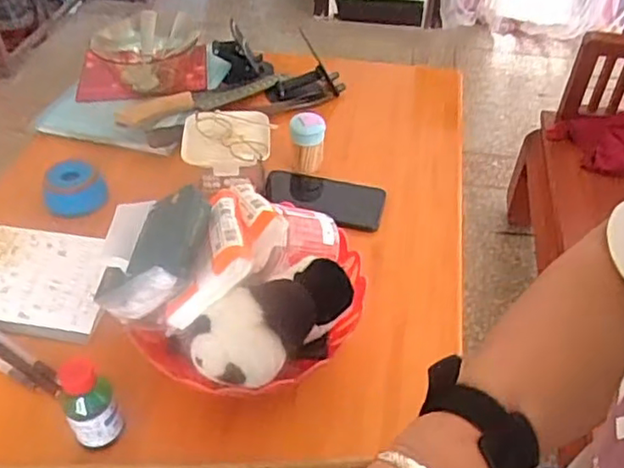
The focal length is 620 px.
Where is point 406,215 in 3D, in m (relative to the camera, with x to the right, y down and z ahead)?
(0.127, -0.025, 0.838)

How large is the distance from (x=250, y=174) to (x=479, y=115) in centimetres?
156.4

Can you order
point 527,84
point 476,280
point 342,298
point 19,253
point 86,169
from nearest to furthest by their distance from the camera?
point 342,298, point 19,253, point 86,169, point 476,280, point 527,84

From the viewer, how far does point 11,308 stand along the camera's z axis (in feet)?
2.22

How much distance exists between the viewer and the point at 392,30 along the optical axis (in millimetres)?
2486

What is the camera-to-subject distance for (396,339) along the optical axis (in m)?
0.67

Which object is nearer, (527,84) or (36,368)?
(36,368)

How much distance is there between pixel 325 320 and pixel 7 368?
33.3 cm

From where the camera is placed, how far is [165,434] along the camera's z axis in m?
0.62

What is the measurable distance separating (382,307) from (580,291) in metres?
0.35

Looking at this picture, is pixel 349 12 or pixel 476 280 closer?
pixel 476 280

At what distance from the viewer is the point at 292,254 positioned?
639mm

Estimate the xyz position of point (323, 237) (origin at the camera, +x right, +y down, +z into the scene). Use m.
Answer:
(0.012, 0.004, 0.649)

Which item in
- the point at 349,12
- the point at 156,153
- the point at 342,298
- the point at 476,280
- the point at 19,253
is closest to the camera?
the point at 342,298

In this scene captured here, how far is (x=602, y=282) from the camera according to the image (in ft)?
1.19

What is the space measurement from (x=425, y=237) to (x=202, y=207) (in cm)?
33.7

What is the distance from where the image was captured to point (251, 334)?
53.5 cm

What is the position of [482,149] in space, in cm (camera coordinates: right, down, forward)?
(55.0, -27.2, 200.6)

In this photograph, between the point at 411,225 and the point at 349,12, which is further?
the point at 349,12

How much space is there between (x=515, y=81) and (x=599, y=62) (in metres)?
0.85

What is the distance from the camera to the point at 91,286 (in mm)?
691

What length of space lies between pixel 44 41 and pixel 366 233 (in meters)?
2.24

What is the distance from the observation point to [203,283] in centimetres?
54.8
